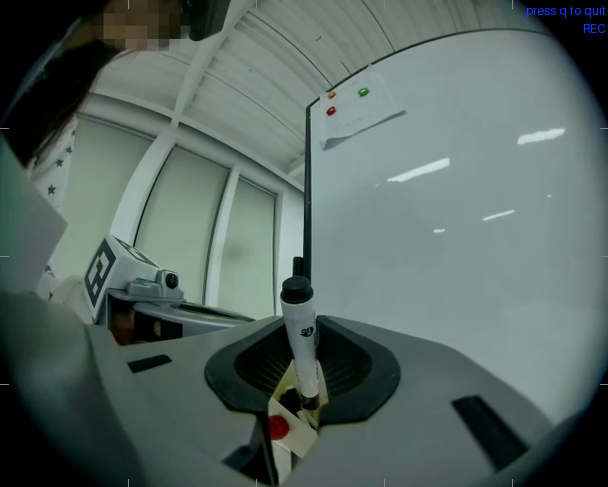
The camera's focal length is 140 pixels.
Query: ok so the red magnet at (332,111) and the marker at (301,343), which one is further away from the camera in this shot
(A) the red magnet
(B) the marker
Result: A
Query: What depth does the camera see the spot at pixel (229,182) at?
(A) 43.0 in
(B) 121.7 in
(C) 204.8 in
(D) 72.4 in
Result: A
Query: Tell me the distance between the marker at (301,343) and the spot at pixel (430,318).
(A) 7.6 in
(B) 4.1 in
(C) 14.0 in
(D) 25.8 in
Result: B
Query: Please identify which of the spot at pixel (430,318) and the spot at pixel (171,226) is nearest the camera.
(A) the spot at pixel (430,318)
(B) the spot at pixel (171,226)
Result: A
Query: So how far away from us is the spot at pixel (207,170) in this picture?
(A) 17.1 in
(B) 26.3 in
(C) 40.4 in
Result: C
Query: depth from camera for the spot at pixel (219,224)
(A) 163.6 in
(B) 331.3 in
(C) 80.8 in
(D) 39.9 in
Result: D
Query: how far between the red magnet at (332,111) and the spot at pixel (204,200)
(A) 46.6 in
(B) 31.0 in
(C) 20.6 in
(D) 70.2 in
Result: A
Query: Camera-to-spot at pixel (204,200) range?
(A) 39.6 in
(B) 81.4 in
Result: A
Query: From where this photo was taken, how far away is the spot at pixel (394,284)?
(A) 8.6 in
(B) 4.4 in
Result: B
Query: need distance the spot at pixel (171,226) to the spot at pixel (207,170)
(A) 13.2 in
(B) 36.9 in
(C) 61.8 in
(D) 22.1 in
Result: D
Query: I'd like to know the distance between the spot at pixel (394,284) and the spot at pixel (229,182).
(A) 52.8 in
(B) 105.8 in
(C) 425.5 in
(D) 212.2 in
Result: A
